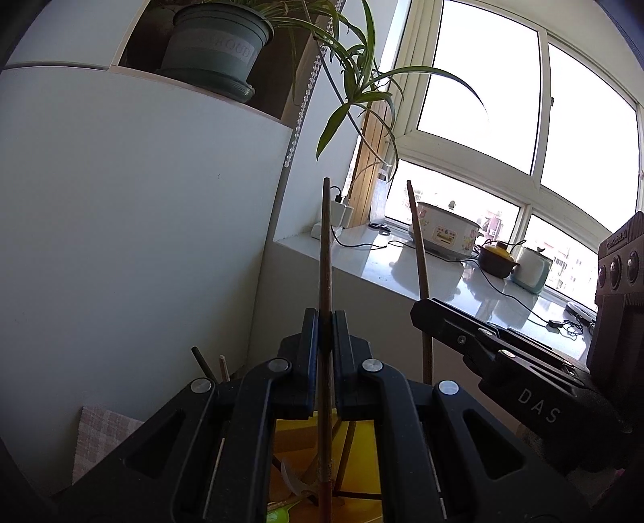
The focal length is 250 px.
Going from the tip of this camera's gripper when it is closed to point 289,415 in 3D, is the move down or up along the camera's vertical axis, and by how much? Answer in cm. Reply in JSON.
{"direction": "down", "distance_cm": 1.8}

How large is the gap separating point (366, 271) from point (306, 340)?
1.107 ft

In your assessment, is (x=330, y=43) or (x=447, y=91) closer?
(x=330, y=43)

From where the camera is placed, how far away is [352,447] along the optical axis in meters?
0.185

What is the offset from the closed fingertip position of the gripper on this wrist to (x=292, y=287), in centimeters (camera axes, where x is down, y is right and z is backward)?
(2.7, -5.0, -30.2)

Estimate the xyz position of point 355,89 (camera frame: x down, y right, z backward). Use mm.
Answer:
(-149, 31, -188)

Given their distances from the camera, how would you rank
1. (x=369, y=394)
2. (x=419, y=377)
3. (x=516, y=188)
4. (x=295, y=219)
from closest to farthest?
1. (x=369, y=394)
2. (x=419, y=377)
3. (x=295, y=219)
4. (x=516, y=188)

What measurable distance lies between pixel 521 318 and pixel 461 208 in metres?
0.682

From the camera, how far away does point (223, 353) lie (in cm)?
42.9

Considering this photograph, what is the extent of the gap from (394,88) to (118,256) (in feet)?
3.727

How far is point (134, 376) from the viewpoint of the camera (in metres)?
0.230

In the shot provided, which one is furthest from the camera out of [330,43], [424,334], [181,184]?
[181,184]

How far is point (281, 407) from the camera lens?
0.067 meters

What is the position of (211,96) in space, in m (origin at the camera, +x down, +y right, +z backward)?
(-0.171, -0.119, -0.211)

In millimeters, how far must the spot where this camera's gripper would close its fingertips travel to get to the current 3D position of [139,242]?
206

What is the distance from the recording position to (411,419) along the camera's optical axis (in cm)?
5.4

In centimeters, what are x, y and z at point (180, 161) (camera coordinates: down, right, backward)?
(-9.5, -14.7, -21.6)

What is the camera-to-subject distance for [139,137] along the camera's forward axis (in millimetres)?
160

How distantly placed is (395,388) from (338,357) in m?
0.025

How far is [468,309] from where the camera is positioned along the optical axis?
1.241 feet

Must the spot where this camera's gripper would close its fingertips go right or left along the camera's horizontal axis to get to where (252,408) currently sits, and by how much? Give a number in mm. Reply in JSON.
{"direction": "left", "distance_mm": 20}

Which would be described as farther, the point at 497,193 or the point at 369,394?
the point at 497,193

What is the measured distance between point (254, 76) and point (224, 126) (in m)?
0.194

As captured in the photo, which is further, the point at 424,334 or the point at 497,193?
the point at 497,193

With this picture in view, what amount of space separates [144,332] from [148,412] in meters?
0.162

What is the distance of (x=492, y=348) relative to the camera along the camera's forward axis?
8.6 centimetres

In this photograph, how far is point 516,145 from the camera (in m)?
0.762
